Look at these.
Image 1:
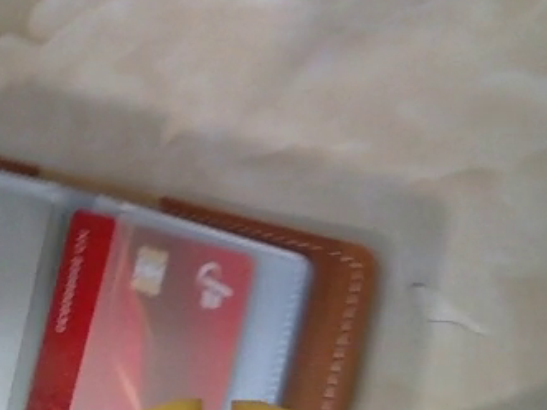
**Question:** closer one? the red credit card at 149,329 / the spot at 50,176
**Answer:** red credit card at 149,329

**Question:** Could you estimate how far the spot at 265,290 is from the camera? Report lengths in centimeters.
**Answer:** 14.6

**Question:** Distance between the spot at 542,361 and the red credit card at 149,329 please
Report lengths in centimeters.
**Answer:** 8.7

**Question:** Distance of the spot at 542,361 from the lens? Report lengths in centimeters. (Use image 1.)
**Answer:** 13.5

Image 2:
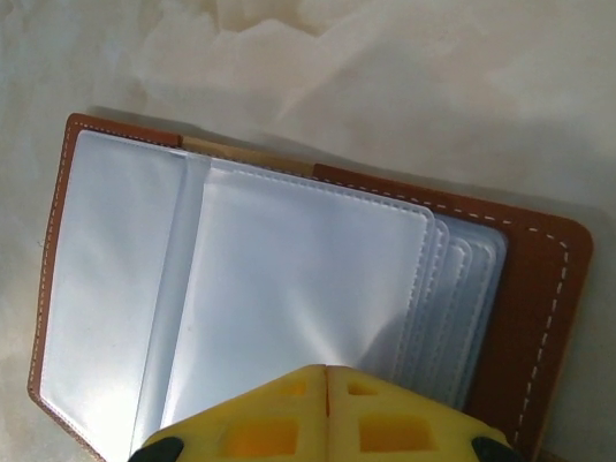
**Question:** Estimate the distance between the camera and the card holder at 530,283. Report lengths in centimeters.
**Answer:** 8.0

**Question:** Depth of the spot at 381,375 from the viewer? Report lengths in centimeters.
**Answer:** 9.2

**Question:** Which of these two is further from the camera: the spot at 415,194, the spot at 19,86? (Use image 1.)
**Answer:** spot at 19,86

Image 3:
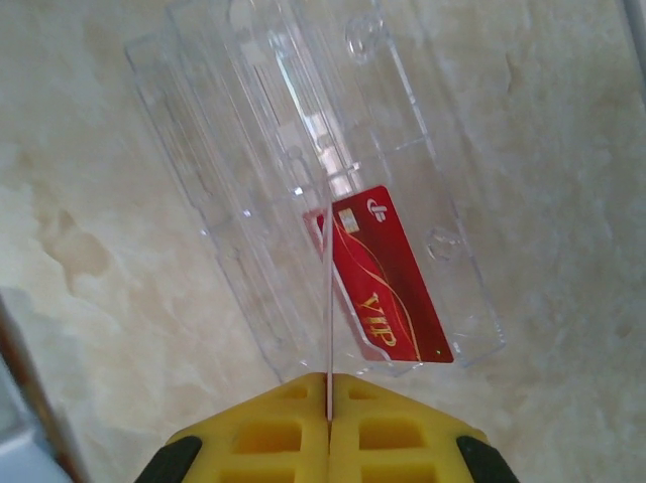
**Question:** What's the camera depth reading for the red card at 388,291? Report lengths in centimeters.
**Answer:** 18.2

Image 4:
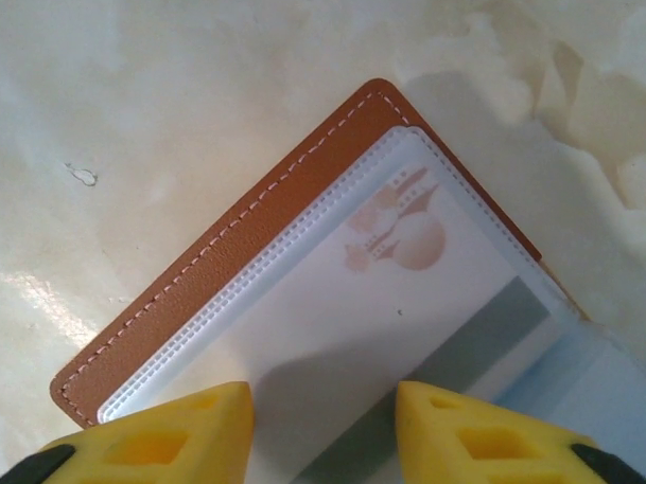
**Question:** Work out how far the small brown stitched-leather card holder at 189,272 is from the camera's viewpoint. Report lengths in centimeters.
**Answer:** 9.5

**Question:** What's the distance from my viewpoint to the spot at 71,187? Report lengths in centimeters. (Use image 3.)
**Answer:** 21.5

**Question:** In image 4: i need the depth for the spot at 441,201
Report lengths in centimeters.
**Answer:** 9.8

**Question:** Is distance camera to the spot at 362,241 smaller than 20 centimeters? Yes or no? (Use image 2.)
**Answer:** yes

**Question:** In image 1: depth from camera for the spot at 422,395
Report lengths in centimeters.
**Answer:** 14.3

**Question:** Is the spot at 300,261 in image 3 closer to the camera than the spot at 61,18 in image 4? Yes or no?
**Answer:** no

